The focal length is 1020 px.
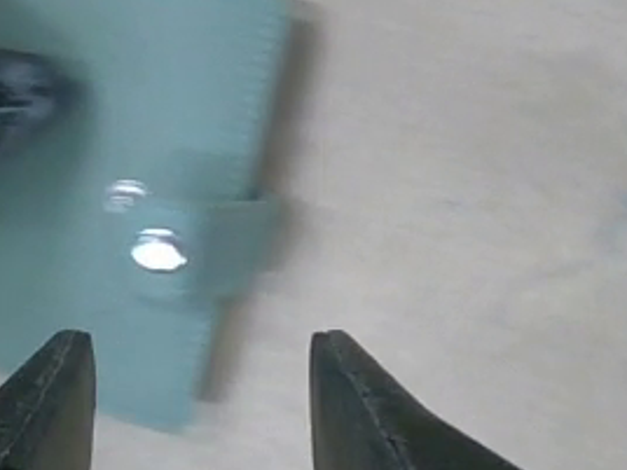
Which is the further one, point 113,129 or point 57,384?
point 113,129

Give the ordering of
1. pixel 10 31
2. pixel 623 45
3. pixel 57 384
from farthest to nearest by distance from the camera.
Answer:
pixel 10 31 > pixel 623 45 > pixel 57 384

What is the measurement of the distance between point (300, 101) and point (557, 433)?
0.307ft

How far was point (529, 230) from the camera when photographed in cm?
22.6

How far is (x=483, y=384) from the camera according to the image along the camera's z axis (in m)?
0.233

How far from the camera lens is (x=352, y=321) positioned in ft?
0.781

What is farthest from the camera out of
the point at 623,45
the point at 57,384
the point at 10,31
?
the point at 10,31

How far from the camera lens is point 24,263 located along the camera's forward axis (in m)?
0.243

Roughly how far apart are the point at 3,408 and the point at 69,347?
2.5cm

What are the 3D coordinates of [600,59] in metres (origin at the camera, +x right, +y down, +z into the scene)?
(0.059, -0.036, 0.219)

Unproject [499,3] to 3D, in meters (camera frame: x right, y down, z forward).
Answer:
(0.039, -0.049, 0.222)

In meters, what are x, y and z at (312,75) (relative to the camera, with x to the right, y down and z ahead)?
(-0.001, -0.036, 0.233)

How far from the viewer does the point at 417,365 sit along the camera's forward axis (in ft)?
0.773

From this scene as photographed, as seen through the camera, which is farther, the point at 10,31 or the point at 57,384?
the point at 10,31

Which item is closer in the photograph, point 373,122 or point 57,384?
point 57,384

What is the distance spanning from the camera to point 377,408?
110mm

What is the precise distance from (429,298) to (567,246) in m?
0.032

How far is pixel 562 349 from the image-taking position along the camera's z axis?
228 millimetres

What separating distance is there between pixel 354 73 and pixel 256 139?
0.026m

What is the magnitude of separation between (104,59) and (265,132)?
4.1 cm

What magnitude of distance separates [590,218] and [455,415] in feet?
0.175

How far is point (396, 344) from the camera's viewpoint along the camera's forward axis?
0.236m

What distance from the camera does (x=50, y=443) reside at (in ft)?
0.331
